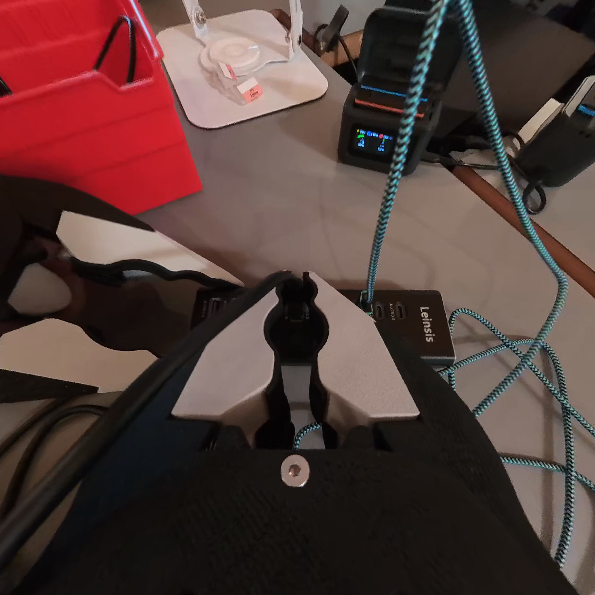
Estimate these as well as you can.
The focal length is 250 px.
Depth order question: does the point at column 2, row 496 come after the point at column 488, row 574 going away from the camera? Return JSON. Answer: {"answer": true}
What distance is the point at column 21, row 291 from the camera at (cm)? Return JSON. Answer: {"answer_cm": 11.6}
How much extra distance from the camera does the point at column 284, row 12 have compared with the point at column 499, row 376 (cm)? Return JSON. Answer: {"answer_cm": 19.6}
